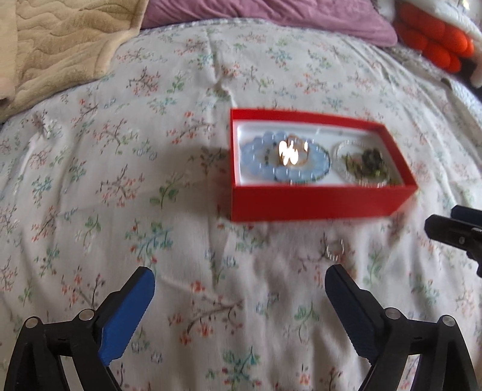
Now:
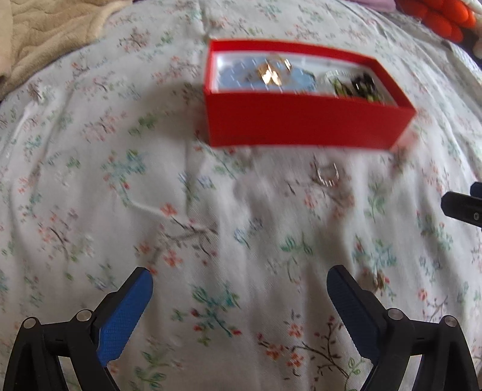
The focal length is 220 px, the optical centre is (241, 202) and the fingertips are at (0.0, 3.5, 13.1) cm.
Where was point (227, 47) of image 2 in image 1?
[246, 116]
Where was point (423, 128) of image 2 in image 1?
[421, 188]
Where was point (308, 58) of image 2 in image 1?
[322, 128]
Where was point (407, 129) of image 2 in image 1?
[408, 198]
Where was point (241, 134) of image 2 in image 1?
[261, 214]
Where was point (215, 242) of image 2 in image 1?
[240, 316]
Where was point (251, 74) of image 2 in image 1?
[269, 148]
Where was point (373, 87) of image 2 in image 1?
[381, 161]
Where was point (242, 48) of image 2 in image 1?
[260, 117]
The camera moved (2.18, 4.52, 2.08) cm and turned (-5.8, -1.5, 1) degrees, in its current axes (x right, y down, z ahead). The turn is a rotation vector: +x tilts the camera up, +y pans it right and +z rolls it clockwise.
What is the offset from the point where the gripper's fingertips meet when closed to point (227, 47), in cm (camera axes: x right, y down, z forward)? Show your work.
In image 1: (246, 116)
Lens distortion: too large to triangulate
Depth ~ 17.1 cm
Right of the camera ~ -1.3 cm
Down from the camera ~ -14.8 cm
Offset = (right, down, depth) - fingertips = (-1.3, -14.8, 17.1) - (0.0, 3.5, 13.1) = (-1.3, -18.3, 4.0) cm
Would closing now pinch that exact spot? no
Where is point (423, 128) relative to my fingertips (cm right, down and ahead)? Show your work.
In image 1: (421, 188)
Lens distortion: too large to triangulate
Depth ~ 19.2 cm
Right of the camera ~ 22.8 cm
Down from the camera ~ -9.2 cm
Offset = (right, down, depth) - fingertips = (22.8, -9.2, 19.2) - (0.0, 3.5, 13.1) = (22.8, -12.7, 6.1) cm
Would closing now pinch that exact spot? no
